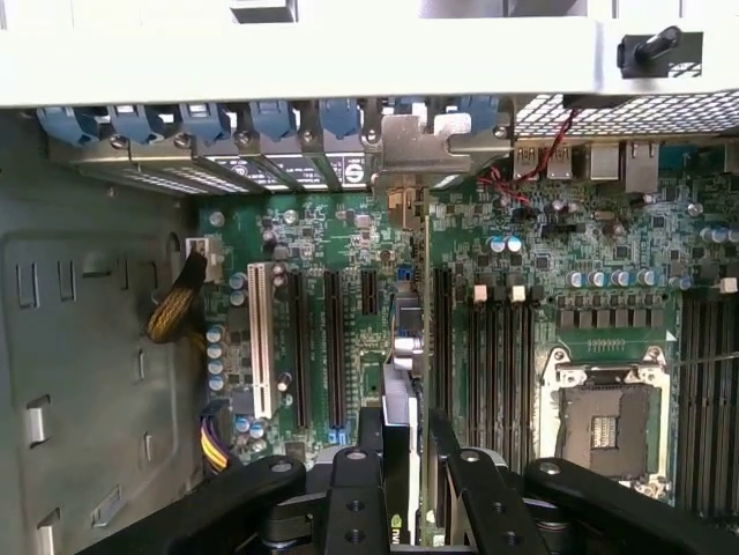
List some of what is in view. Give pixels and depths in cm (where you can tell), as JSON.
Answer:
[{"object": "gpu", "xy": [403, 346]}, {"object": "processor socket", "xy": [605, 421], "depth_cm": 26.4}]

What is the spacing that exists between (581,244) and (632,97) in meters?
0.158

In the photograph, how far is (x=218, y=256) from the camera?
244 mm

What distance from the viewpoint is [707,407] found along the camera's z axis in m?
0.262

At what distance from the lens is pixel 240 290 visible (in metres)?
0.254

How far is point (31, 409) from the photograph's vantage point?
0.138 meters

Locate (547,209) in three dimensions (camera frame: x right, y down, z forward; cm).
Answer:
(9.9, -4.0, 25.0)

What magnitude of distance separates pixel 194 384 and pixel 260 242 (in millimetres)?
88

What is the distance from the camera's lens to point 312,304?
10.17 inches

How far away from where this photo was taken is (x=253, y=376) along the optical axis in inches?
9.77

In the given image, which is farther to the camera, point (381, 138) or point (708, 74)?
point (381, 138)

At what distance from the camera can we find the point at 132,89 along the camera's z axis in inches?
3.99

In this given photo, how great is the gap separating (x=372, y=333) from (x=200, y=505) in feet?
0.587

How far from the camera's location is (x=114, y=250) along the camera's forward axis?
0.185 metres

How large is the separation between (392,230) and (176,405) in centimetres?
14.9

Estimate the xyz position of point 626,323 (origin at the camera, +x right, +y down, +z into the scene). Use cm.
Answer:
(14.5, 2.3, 25.3)

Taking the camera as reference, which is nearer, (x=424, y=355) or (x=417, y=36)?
(x=417, y=36)

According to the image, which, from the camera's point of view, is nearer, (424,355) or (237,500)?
(237,500)
